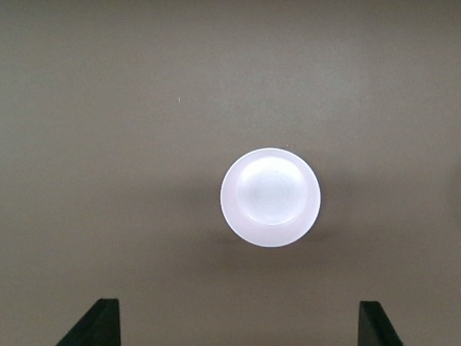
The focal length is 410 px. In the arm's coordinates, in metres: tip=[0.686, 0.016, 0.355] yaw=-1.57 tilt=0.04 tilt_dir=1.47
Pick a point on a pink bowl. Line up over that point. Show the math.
Pink bowl: pixel (271, 198)
Spot straight below the gripper: (270, 179)
Offset right in the image ≈ 0.000 m
Offset up in the image ≈ -0.024 m
Image right, in the arm's axes = (cos(yaw), sin(yaw)) = (cos(-1.57), sin(-1.57)) = (0.001, -1.000)
Image up, in the arm's axes = (-sin(yaw), cos(yaw)) = (1.000, 0.001)
Move = offset right * image right + offset up * image up = 0.000 * (0.001, -1.000) + (-0.024) * (1.000, 0.001) = (-0.024, 0.000) m
Target = tip + move = (0.686, 0.016) + (-0.024, 0.000) = (0.662, 0.016) m
Length of the move = sqrt((-0.024)^2 + 0.000^2) = 0.024 m
Lined up before moving (within 0.02 m)? 0.024 >= 0.02, so no
